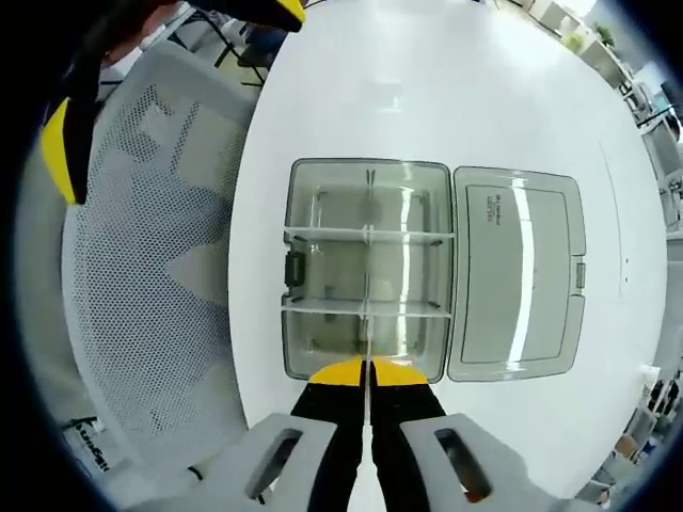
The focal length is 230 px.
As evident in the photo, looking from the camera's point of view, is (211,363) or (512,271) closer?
(512,271)

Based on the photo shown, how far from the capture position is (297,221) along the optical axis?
166mm

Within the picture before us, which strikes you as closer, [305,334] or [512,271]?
[512,271]

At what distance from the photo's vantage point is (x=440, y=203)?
0.163 meters

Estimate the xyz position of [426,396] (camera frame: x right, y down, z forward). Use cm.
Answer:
(2.5, 5.1, 7.0)

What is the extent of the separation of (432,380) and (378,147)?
0.677 feet

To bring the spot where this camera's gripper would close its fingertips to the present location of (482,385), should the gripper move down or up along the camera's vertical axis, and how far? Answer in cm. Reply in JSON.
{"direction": "down", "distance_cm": 7.7}

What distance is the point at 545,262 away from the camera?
0.131 m

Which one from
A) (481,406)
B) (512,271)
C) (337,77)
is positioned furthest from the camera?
(337,77)

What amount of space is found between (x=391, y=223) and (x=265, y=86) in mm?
242

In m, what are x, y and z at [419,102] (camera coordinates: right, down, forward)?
(0.066, -0.173, 0.198)

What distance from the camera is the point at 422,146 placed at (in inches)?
7.71

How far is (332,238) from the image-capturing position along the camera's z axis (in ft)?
0.600

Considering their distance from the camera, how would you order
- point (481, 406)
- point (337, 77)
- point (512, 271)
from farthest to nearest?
point (337, 77), point (481, 406), point (512, 271)

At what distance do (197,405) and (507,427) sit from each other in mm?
366

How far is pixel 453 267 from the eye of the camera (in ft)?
0.472

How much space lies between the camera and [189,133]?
158 millimetres

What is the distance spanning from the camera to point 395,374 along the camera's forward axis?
0.087 metres

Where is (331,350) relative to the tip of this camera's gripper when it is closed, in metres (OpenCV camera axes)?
(-0.037, 0.025, 0.061)

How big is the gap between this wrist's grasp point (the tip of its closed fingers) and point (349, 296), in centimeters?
7.0

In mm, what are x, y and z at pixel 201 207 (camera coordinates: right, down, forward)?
(-171, -57, 194)

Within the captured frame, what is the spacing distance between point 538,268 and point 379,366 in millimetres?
141

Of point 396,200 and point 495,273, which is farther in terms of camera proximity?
point 396,200

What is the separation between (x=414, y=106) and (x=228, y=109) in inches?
8.43

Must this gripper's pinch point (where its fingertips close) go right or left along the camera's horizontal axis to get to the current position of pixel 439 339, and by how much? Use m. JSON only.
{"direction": "right", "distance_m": 0.046}

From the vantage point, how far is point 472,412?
0.599 ft
